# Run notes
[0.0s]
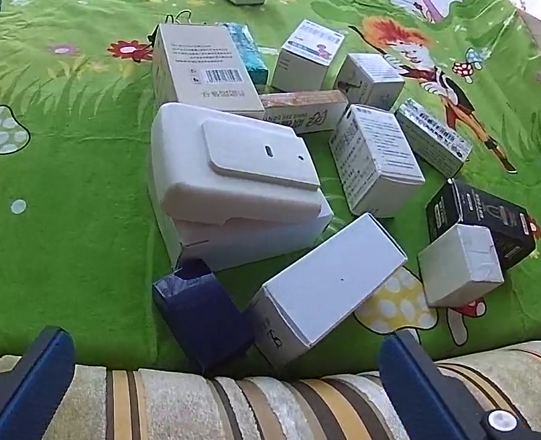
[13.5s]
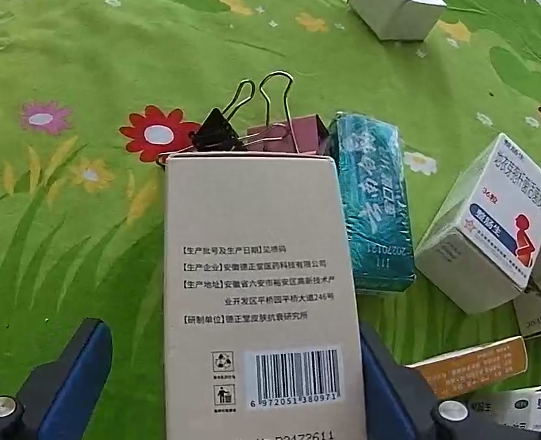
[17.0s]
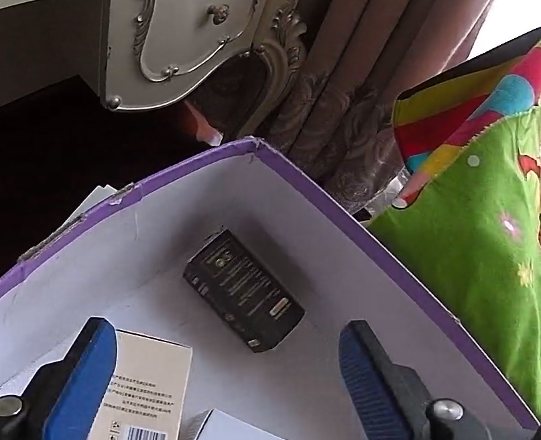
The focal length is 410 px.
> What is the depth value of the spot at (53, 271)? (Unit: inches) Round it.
8 inches
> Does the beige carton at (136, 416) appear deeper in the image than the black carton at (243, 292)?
no
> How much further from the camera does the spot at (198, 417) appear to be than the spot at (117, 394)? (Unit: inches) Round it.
2 inches
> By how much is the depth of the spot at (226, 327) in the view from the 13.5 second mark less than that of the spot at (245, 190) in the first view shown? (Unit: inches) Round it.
4 inches
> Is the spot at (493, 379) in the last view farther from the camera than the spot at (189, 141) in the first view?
yes
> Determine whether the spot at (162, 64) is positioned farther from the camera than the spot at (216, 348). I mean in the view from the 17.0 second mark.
yes
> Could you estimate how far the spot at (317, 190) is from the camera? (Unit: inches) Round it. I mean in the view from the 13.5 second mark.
5 inches
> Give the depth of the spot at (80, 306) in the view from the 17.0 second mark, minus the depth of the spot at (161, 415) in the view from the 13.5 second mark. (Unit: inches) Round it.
5 inches
